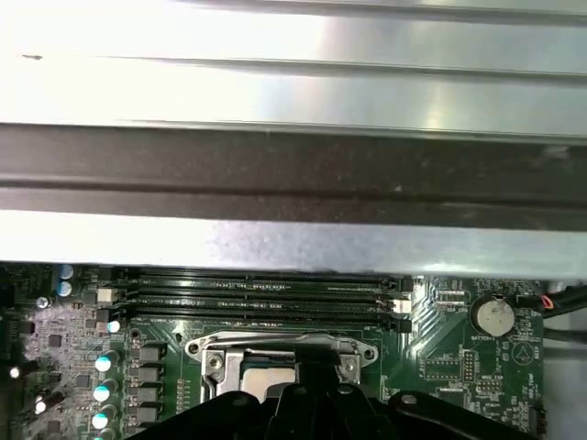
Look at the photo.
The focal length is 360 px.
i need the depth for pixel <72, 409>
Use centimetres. Around 19.1 cm.
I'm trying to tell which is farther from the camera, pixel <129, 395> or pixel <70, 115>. Pixel <70, 115>.
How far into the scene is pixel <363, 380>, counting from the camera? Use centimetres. Around 19.4 cm.
